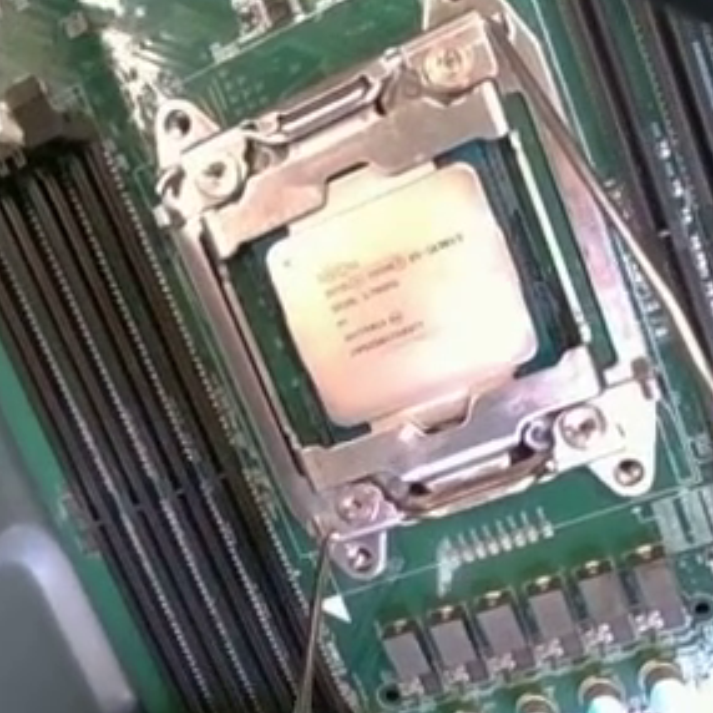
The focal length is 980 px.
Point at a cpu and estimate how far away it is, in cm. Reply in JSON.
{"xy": [410, 295], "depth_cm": 18.2}
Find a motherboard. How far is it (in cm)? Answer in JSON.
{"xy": [522, 519], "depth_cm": 19.7}
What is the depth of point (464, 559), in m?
0.20
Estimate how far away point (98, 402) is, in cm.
20.5
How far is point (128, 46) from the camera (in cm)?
18.8
